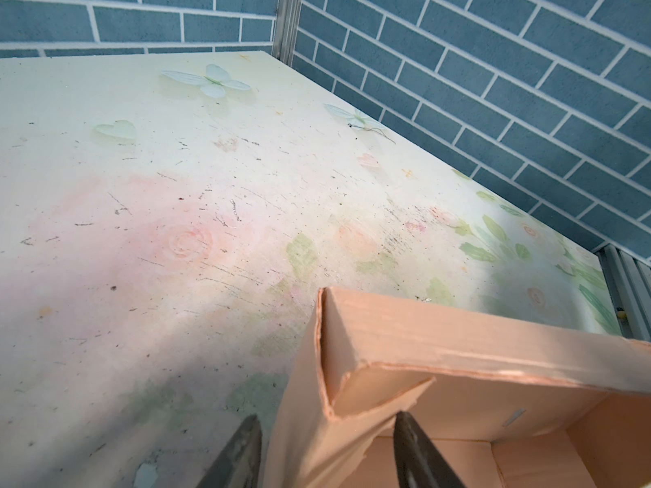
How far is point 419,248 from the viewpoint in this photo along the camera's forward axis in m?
0.31

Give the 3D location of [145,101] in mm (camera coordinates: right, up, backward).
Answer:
(-212, 155, -336)

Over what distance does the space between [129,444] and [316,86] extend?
572 mm

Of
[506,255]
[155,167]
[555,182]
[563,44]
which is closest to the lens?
[155,167]

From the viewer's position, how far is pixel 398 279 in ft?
0.87

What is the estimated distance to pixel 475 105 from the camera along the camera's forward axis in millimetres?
511

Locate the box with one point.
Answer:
(453, 338)

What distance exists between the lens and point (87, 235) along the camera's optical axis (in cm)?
19.7

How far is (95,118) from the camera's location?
28.7 cm

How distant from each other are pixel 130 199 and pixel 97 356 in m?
0.13

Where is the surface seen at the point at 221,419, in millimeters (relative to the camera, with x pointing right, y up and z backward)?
(-57, -91, -145)

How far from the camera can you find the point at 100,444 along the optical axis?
12.4 centimetres

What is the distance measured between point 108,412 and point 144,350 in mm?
32

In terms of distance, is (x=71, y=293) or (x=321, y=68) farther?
(x=321, y=68)

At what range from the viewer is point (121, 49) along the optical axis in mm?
401

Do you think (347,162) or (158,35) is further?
(158,35)

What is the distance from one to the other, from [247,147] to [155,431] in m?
0.28

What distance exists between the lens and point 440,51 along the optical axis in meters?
0.51
